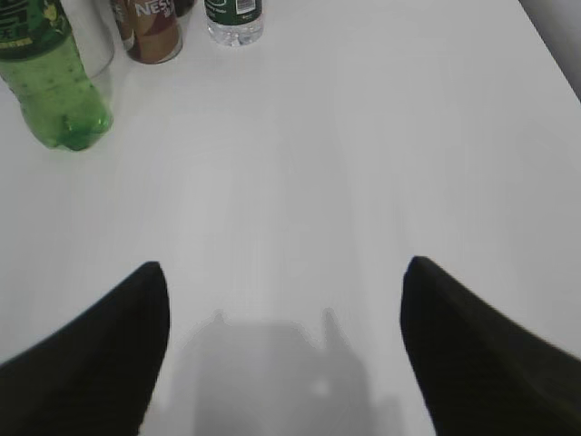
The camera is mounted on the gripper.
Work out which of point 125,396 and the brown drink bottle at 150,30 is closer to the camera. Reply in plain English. It's point 125,396.
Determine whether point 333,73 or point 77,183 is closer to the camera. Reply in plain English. Point 77,183 is closer.
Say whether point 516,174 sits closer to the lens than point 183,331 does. no
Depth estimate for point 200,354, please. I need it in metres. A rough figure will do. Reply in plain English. Close to 0.27 m.
